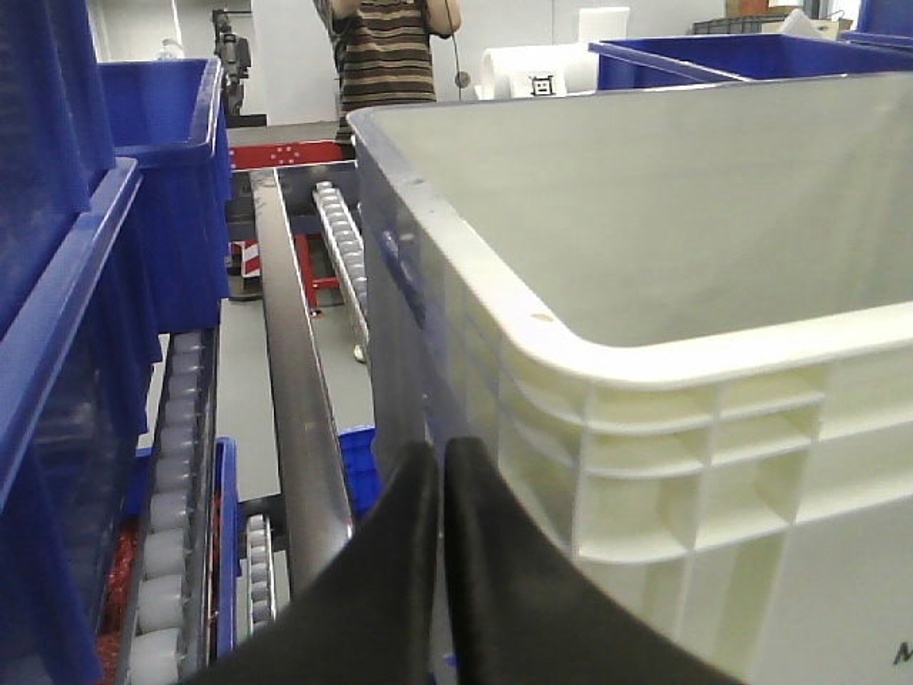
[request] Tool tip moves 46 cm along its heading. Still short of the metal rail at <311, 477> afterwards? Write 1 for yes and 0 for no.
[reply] 0
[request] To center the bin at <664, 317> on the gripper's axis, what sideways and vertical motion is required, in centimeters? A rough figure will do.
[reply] 15 to the right, 11 down
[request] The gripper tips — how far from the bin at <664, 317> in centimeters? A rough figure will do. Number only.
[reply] 38
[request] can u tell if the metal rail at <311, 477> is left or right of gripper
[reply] left
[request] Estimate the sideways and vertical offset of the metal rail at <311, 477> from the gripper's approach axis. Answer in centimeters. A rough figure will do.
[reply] 7 to the left, 17 down
